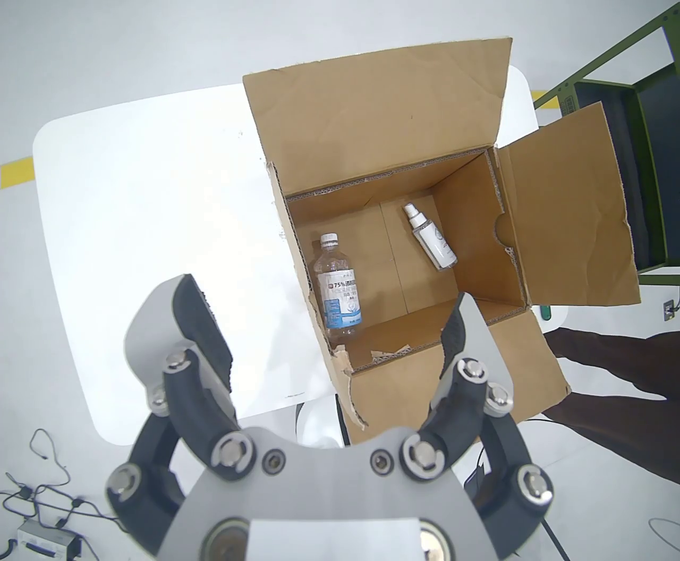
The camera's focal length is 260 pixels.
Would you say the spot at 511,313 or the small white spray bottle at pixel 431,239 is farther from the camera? small white spray bottle at pixel 431,239
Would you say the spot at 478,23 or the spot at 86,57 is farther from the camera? spot at 478,23
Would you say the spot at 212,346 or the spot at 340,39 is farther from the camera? spot at 340,39
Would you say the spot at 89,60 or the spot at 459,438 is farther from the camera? spot at 89,60
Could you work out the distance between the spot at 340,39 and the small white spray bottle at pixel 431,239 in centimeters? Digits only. 123
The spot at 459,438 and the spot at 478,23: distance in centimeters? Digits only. 195
